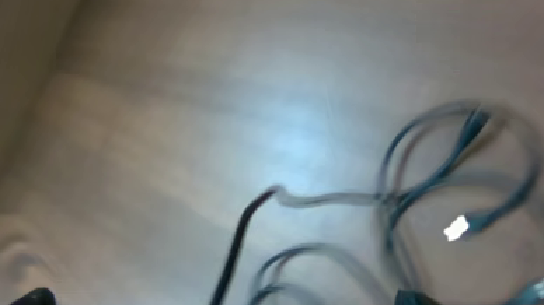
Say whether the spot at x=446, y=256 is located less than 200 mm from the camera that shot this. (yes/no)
No.
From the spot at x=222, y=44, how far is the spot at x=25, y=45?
423 mm.
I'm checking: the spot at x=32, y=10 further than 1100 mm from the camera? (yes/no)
No.
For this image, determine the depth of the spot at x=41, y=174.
772 mm.
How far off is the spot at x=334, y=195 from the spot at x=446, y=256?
126 mm.
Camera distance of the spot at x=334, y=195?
503 mm.
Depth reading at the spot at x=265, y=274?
515 mm.
